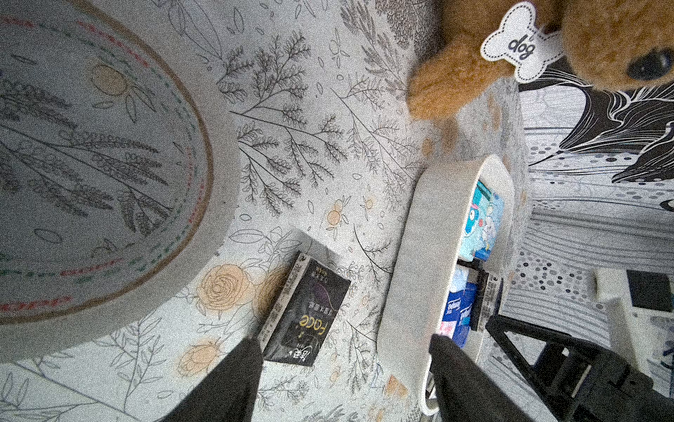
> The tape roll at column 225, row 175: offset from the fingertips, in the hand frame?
left by 4.4 centimetres; up by 5.9 centimetres; forward by 2.4 centimetres
